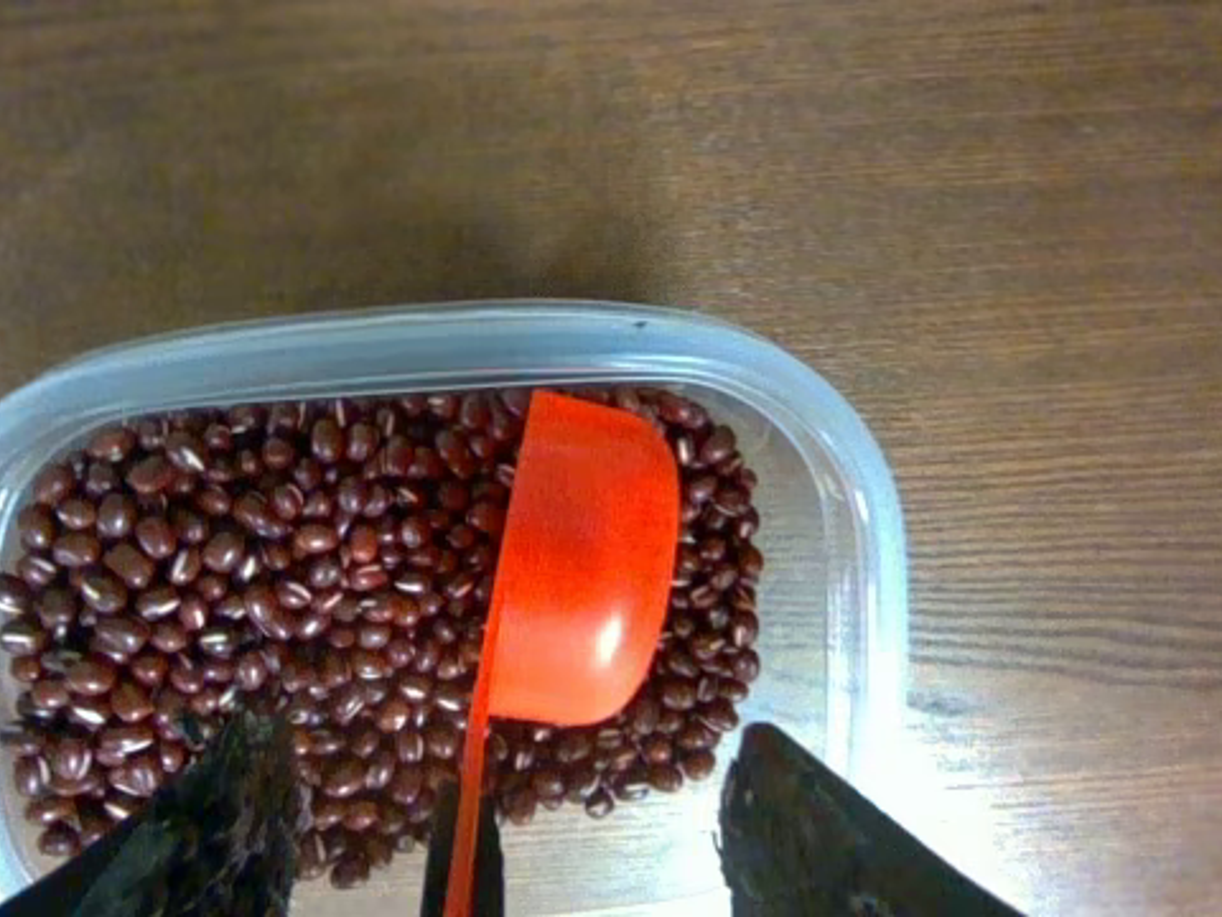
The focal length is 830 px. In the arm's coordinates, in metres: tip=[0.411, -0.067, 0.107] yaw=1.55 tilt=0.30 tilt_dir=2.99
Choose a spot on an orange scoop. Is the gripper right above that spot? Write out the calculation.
Orange scoop: at (589, 543)
Spot straight below the gripper: (512, 632)
Gap right in the picture ≈ 0.013 m
Gap up in the picture ≈ 0.015 m
Picture right, in the arm's axes = (cos(yaw), sin(yaw)) = (cos(1.55), sin(1.55)) = (0.021, 1.000)
Picture up, in the arm's axes = (-sin(yaw), cos(yaw)) = (-1.000, 0.021)
Move = gap right × picture right + gap up × picture up = 0.013 × (0.021, 1.000) + 0.015 × (-1.000, 0.021) = (-0.015, 0.013) m
New position = tip + move = (0.411, -0.067) + (-0.015, 0.013) = (0.396, -0.054) m
Distance to move = √((-0.015)² + 0.013²) = 0.01985 m
Lined up (within 0.02 m)? 0.01985 < 0.02, so yes
